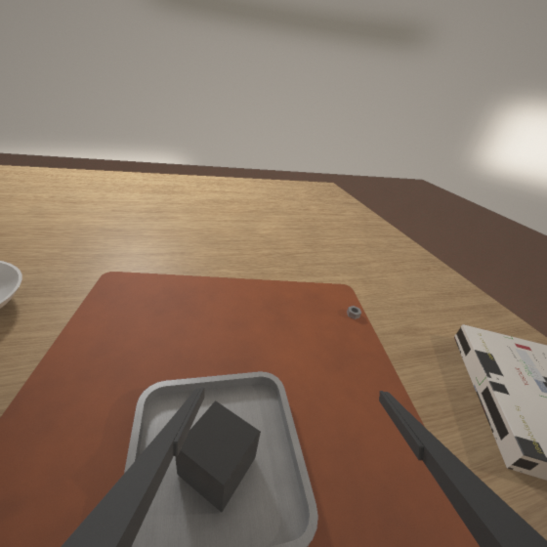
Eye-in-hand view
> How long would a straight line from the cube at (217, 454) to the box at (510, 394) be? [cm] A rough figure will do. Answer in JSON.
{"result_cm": 29}
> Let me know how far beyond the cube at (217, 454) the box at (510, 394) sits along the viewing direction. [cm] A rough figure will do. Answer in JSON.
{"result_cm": 10}
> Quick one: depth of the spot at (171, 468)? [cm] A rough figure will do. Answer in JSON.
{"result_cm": 21}
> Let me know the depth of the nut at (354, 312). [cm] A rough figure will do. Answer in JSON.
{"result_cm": 39}
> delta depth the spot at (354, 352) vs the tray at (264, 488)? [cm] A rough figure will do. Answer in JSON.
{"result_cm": 13}
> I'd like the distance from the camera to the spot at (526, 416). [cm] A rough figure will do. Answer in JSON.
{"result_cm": 26}
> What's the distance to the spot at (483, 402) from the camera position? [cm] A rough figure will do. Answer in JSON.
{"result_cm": 29}
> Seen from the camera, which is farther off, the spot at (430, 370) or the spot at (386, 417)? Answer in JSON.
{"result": "spot at (430, 370)"}
